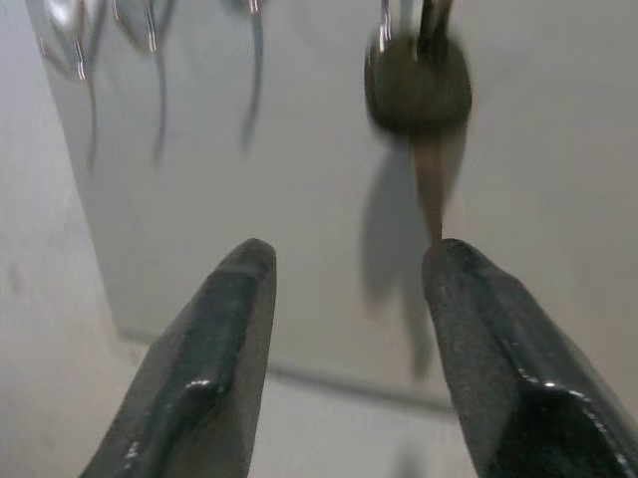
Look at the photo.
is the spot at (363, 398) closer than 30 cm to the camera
yes
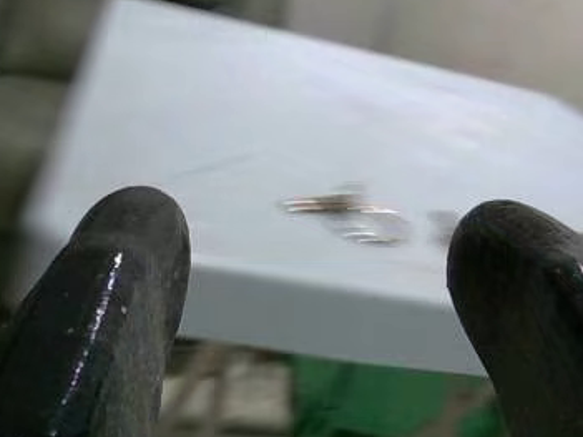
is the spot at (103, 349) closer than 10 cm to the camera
yes
